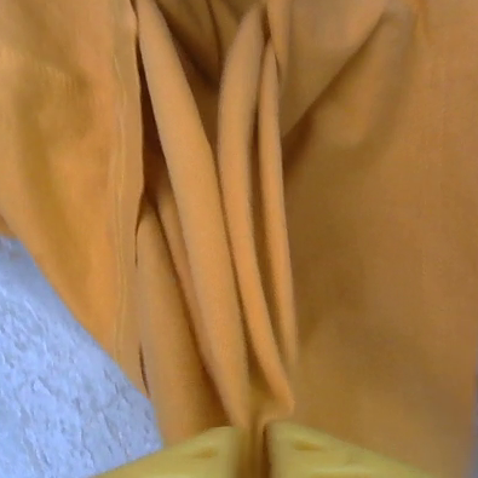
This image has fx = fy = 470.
wrist view, how much up or down to line the jaws with the cloth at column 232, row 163? A rough figure will do. Tell me briefly.
Roughly 4 cm up.
Give the along-axis distance from the fingertip plane to the cloth. A rough figure will do. Tell me briefly.
5 cm forward.
